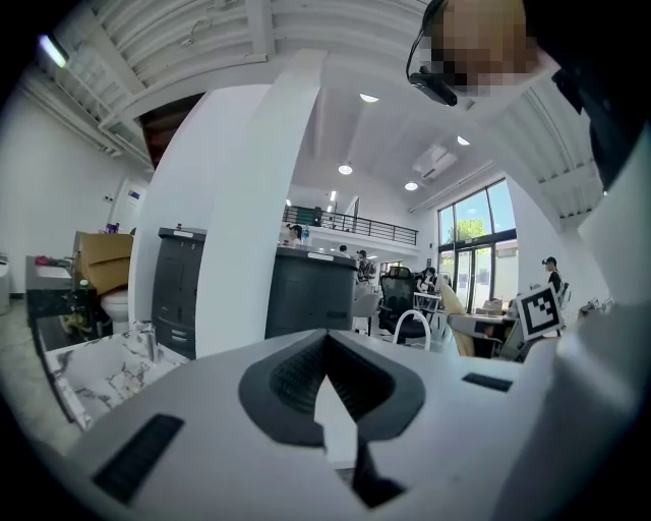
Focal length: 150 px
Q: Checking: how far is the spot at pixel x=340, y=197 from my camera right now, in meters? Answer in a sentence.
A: It's about 6.60 meters away.
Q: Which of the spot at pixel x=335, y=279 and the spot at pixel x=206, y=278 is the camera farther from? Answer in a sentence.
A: The spot at pixel x=335, y=279 lies farther out.
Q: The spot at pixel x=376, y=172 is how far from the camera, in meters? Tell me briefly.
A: Looks like 6.24 meters.
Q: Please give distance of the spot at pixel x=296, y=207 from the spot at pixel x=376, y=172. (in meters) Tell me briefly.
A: Estimated: 3.95 meters.
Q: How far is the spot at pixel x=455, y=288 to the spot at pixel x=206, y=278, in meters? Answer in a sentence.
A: I'd say 6.83 meters.
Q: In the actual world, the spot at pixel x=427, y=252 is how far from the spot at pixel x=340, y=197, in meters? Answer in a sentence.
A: I get 4.54 meters.
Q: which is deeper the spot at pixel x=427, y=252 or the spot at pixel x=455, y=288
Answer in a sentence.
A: The spot at pixel x=427, y=252 sits farther back.
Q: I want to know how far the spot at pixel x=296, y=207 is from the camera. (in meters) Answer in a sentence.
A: I'd estimate 6.40 meters.
